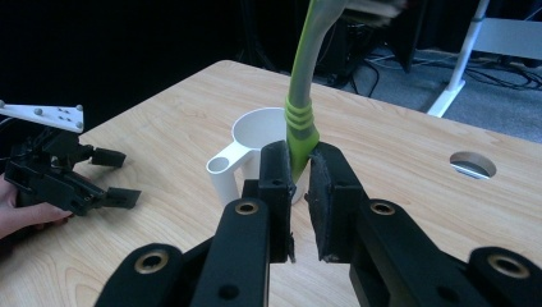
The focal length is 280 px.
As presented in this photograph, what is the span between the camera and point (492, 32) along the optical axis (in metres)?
1.261

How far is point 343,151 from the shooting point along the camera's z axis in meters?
0.390

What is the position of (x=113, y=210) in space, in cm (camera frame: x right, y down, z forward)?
(-20.0, 7.2, 35.3)

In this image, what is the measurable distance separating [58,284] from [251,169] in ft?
0.766

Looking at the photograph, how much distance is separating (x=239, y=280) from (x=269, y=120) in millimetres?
278

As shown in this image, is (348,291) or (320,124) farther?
(320,124)

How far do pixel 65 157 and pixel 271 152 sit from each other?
315mm

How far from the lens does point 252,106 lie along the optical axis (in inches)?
19.88

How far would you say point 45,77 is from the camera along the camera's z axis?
836mm

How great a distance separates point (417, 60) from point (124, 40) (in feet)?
5.606

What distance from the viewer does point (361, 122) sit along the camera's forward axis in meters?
0.437

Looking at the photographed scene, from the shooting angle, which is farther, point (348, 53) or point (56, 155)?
point (348, 53)

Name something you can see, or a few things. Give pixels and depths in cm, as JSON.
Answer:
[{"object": "green toothbrush", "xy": [302, 96], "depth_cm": 9.1}]

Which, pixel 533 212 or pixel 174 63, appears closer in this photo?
pixel 533 212

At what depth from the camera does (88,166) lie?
0.422m

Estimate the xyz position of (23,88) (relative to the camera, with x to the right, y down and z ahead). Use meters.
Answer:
(-0.715, -0.190, 0.800)

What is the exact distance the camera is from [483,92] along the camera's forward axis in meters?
1.481

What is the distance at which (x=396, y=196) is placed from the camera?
323 mm
